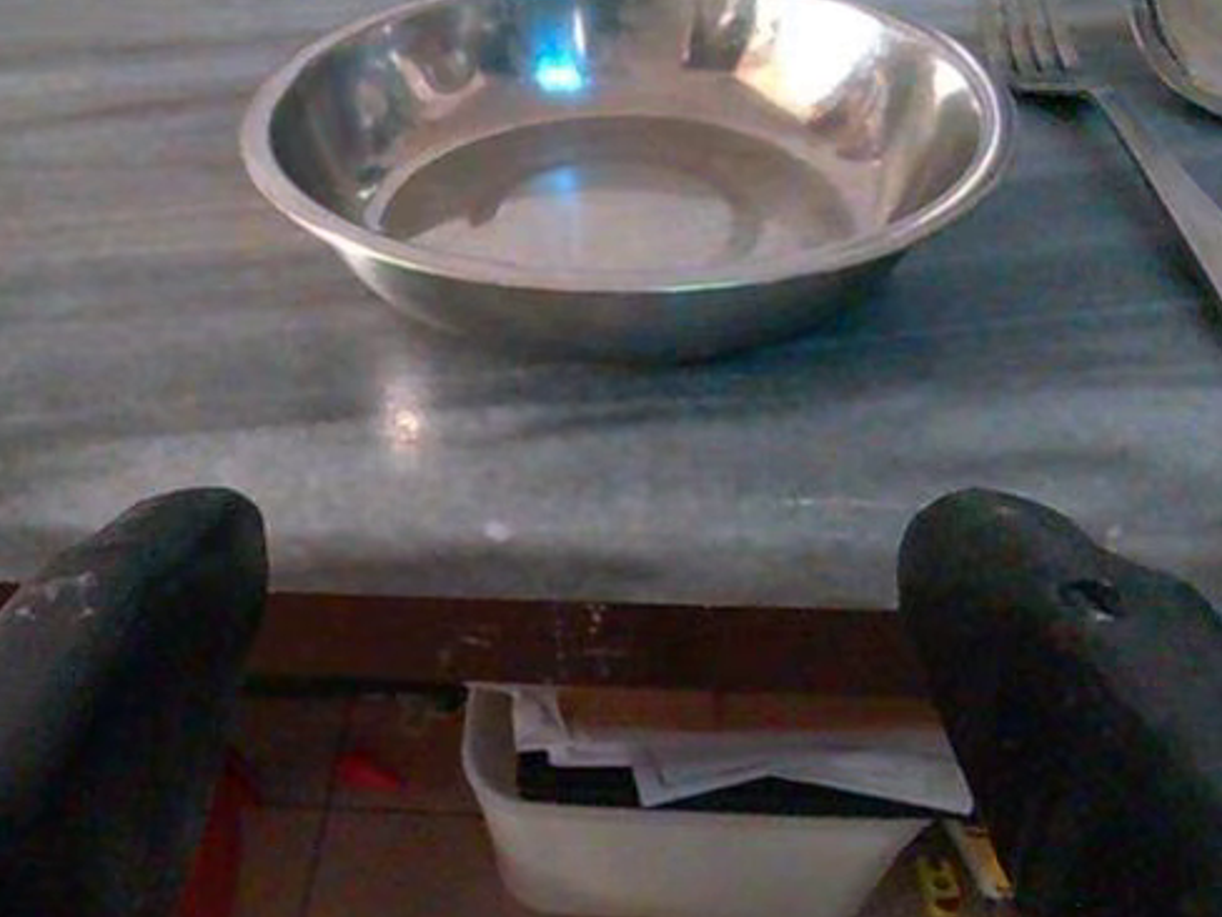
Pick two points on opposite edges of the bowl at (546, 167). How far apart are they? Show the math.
Physical size ≈ 13.3 cm
Opposite edges: (246, 167), (1002, 167)
Size in the image = 1002 - 246 = 756 px
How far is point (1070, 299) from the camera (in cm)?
19.3
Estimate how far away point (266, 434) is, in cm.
17.7
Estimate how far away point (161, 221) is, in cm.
23.3
